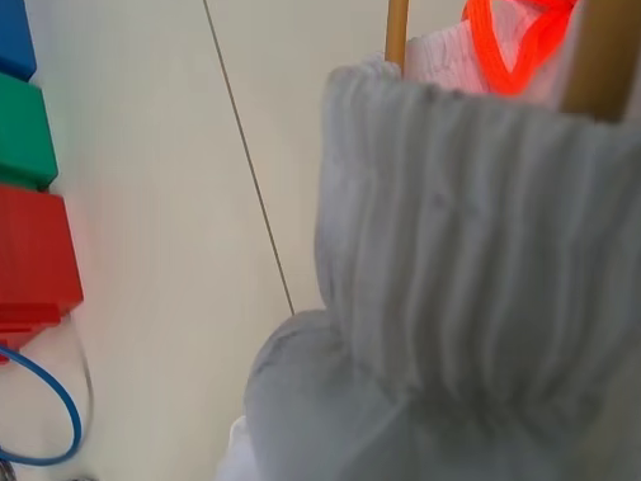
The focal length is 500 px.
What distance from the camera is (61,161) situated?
47.2cm

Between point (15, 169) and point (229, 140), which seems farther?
point (15, 169)

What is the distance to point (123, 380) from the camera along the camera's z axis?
379 millimetres

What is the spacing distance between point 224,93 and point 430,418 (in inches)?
10.93

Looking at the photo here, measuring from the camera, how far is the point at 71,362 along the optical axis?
425 millimetres

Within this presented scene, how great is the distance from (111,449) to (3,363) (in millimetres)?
169

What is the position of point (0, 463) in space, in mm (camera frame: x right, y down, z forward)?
(-289, 203, 462)

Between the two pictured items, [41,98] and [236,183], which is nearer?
[236,183]

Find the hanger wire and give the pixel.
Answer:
[609,28]

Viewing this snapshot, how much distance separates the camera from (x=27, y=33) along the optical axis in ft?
1.763

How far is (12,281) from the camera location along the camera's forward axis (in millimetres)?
390

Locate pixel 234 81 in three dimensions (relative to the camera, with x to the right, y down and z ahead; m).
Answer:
(-0.056, -0.104, 0.336)

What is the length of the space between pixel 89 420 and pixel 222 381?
0.160 metres

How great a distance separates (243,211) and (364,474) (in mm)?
228

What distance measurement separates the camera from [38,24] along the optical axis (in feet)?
1.746

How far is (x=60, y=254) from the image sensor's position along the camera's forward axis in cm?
43.3

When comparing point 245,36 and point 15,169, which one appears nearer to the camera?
point 245,36

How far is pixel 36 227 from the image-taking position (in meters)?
0.429
